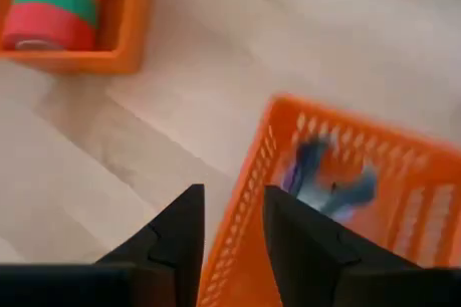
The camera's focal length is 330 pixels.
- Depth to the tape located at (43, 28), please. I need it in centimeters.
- 22.5 cm, roughly.
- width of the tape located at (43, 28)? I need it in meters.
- I'd estimate 0.031 m.
